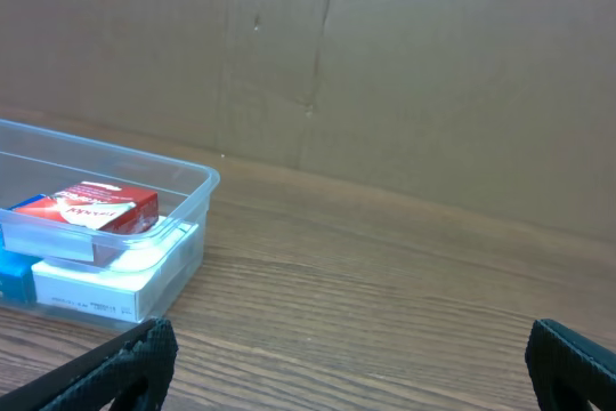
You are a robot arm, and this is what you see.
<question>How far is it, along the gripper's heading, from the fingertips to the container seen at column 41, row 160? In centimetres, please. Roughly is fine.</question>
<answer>around 28 centimeters</answer>
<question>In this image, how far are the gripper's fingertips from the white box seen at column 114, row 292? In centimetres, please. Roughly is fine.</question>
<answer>around 25 centimeters</answer>
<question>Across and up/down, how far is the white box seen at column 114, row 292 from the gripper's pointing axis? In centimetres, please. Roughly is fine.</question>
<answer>17 centimeters to the left; 10 centimeters down</answer>
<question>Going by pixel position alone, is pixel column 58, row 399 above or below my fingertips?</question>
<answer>below</answer>
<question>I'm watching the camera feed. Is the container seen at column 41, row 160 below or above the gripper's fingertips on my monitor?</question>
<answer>above</answer>
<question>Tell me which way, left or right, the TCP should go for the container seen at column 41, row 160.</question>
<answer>left</answer>
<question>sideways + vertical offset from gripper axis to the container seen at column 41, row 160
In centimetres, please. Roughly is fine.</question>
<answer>31 centimeters to the left; 4 centimeters down</answer>
